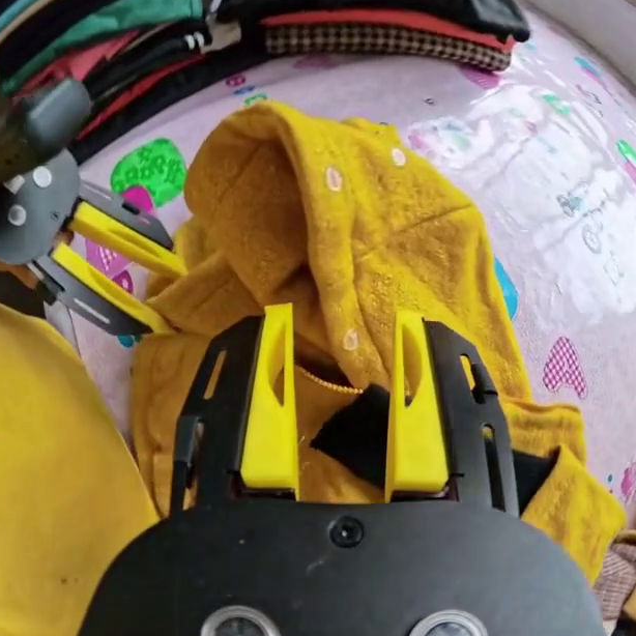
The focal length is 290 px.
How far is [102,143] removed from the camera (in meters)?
0.384

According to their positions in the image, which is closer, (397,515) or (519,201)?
(397,515)

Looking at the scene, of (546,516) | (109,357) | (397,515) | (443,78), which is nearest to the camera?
(397,515)

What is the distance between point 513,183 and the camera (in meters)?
0.370

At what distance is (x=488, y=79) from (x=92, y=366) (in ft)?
2.972

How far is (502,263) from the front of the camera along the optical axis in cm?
33.9

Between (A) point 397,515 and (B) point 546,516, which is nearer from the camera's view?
(A) point 397,515

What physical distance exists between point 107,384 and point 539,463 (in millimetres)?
473

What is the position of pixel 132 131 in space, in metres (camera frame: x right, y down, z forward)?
(-0.349, -0.335, 0.400)

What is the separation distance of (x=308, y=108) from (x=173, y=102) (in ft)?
0.871

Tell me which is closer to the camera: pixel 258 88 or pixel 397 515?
pixel 397 515

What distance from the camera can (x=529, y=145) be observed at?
0.394m

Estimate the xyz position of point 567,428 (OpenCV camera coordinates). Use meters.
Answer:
(0.254, 0.118, 0.216)

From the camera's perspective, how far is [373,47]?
422 mm

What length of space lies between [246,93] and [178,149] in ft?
0.543

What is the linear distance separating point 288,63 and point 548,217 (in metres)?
0.561

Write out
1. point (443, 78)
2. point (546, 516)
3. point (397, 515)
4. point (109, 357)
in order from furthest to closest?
point (443, 78) → point (109, 357) → point (546, 516) → point (397, 515)

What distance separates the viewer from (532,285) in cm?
33.2

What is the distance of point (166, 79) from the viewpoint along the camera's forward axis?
1.305ft

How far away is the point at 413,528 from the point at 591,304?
0.497m

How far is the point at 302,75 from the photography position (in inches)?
16.67

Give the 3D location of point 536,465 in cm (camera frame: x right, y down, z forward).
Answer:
(19.7, 13.9, 19.8)

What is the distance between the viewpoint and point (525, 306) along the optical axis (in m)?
0.325
